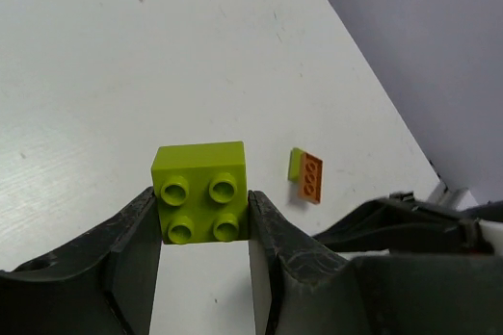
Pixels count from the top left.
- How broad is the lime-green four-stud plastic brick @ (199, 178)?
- 31 millimetres wide.
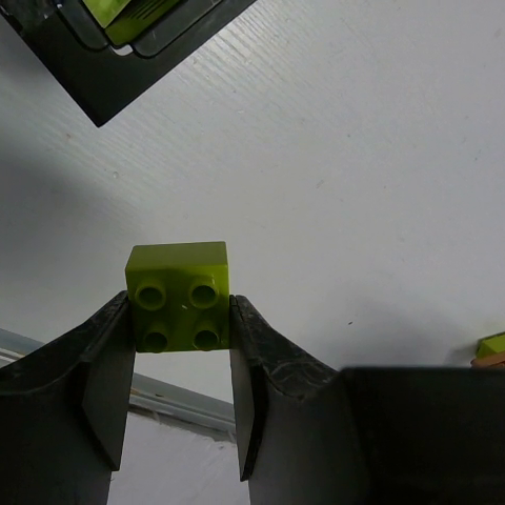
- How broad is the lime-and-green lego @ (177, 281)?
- 31 millimetres wide.
